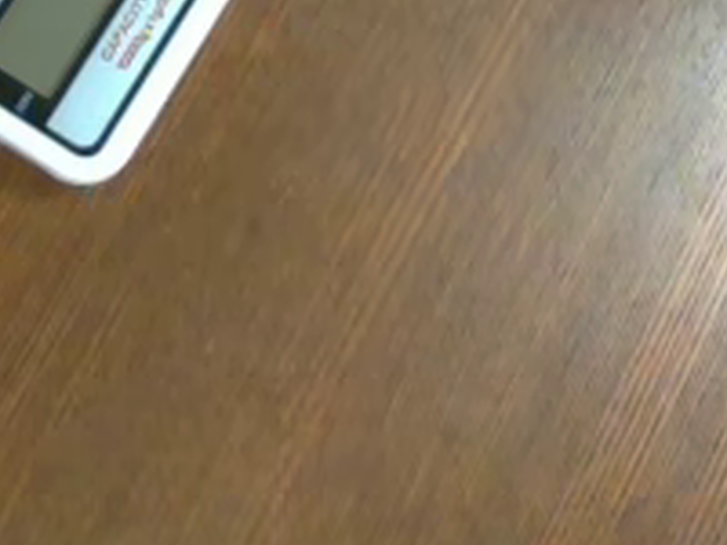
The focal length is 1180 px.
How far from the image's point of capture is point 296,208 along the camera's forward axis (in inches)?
11.75

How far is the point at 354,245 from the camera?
0.988ft

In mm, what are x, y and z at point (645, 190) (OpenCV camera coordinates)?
(69, -21, 321)

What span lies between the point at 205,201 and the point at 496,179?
0.242 ft

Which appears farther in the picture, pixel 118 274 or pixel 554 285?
pixel 554 285

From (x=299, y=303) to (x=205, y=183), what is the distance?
0.038m

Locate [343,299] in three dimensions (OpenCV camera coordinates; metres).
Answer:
(-0.006, 0.007, 0.300)

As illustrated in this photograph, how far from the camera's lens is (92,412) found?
0.926 ft

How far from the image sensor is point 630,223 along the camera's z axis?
1.047ft

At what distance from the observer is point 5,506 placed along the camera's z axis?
0.904ft

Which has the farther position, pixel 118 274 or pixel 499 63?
pixel 499 63

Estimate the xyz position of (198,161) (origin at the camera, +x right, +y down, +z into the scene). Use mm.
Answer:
(-42, -28, 293)

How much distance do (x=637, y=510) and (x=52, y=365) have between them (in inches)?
5.82

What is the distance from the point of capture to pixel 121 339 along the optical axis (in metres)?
0.285

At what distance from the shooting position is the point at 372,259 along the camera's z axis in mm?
302

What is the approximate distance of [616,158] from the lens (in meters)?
0.319

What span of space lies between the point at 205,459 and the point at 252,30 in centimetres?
10.8

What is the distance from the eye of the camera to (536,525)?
12.08 inches

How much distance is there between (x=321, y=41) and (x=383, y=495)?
4.49 inches

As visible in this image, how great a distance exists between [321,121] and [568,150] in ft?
0.208
